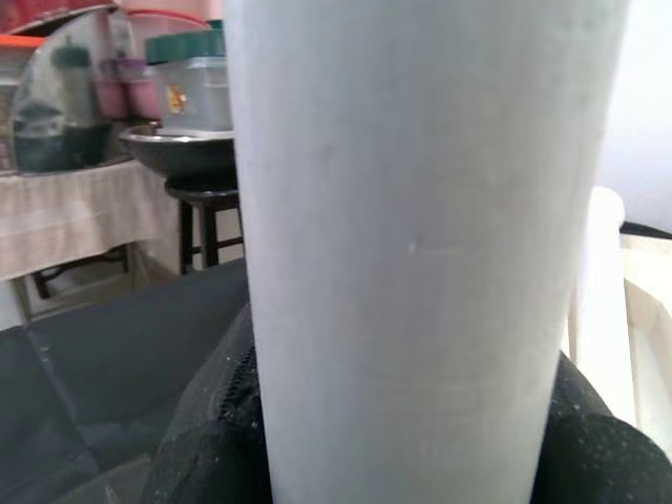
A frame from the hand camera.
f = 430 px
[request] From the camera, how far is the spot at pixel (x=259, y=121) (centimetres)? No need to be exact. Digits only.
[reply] 5
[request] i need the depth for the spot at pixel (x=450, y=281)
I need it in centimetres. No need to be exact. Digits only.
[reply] 5
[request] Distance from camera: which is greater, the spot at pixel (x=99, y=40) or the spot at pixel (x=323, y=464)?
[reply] spot at pixel (x=99, y=40)
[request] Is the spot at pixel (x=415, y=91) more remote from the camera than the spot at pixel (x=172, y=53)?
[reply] No
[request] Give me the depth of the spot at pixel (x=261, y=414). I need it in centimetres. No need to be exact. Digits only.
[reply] 6
